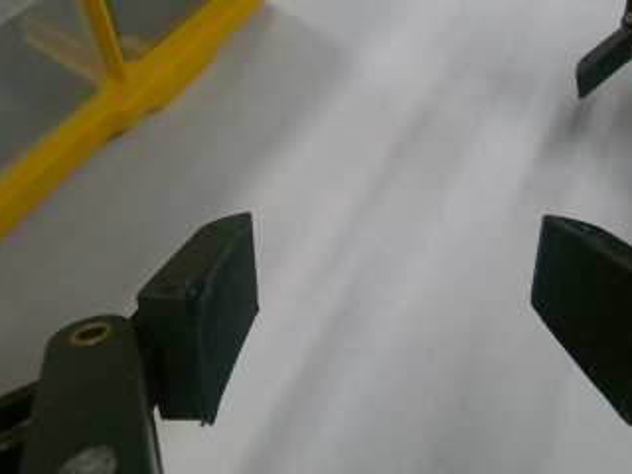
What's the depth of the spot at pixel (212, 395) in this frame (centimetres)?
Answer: 7.8 centimetres
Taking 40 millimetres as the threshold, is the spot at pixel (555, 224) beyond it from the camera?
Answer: Yes
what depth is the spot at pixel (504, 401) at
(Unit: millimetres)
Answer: 206 millimetres
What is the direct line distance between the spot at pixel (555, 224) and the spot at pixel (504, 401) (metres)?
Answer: 0.148 metres
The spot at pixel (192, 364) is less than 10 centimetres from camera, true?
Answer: Yes
